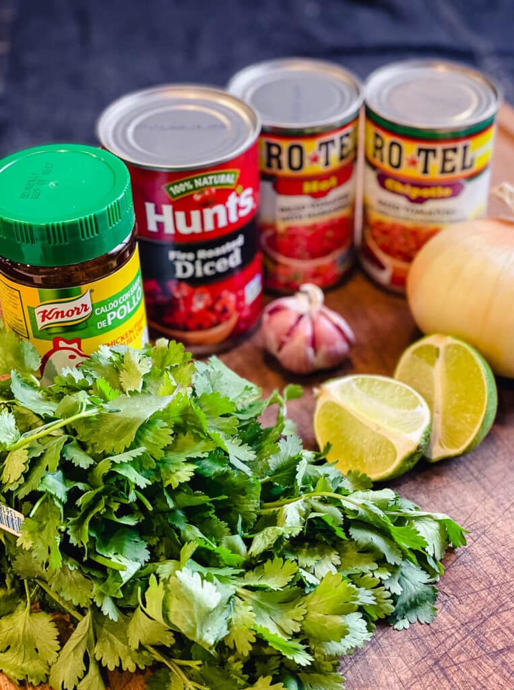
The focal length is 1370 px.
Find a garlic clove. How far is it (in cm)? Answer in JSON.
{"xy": [298, 348], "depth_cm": 62.8}
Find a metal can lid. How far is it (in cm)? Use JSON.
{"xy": [178, 127], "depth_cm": 61.7}
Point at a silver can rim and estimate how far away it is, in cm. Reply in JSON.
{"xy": [175, 86], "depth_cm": 63.9}
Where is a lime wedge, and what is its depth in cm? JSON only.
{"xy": [451, 392], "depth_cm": 59.7}
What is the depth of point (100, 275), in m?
0.546
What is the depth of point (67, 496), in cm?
50.1
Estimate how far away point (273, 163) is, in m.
0.638
